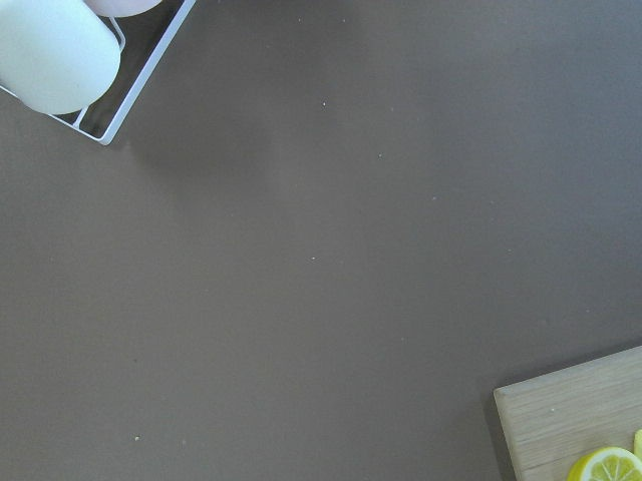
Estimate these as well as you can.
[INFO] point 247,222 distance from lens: 40.0 centimeters
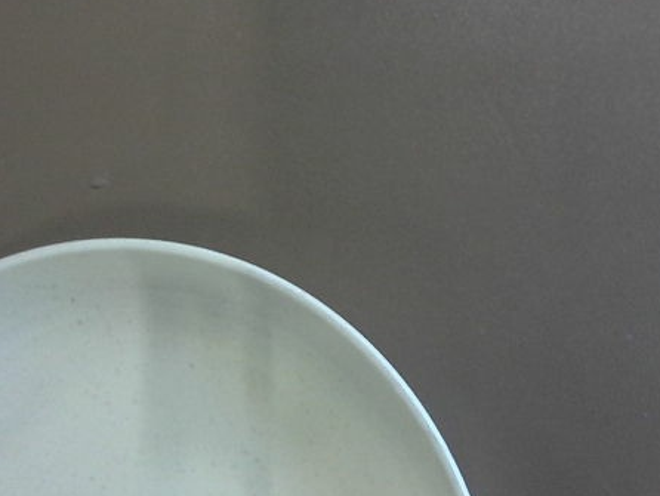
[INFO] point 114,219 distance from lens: 21.7 centimeters
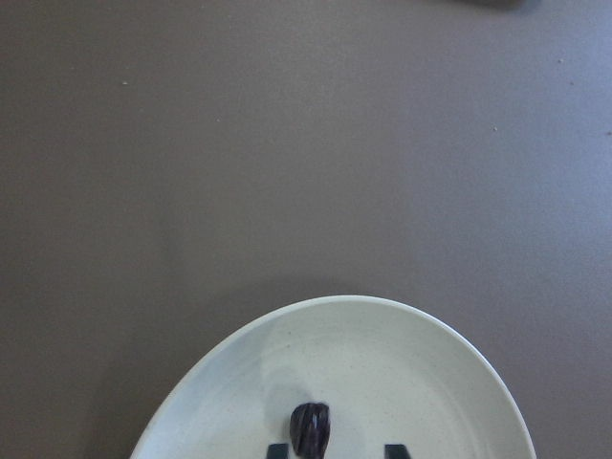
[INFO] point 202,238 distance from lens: 22.1 centimeters
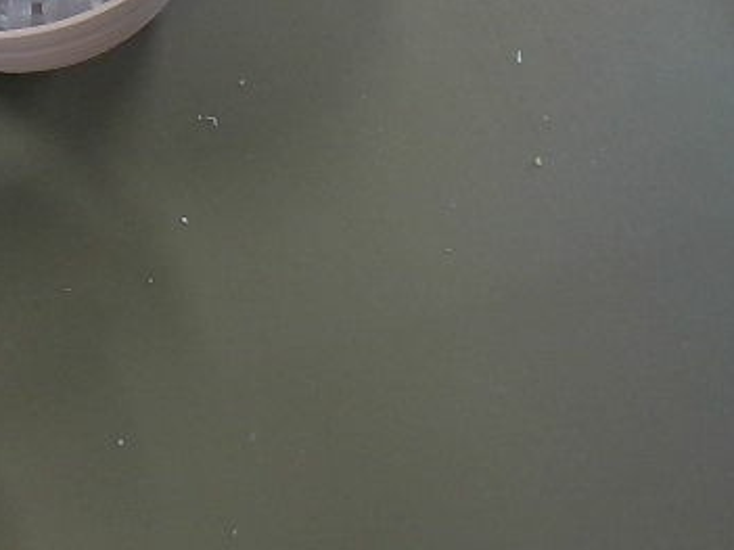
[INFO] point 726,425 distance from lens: 47.6 centimeters
